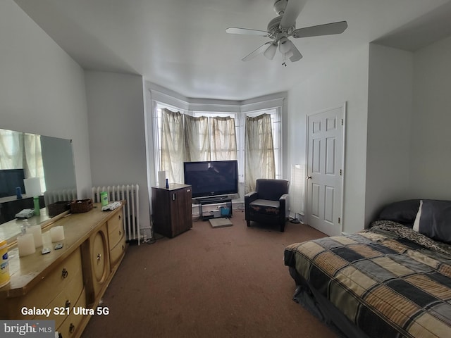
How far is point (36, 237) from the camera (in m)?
1.197
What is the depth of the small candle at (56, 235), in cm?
129.3
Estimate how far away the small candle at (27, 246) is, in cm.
110.1
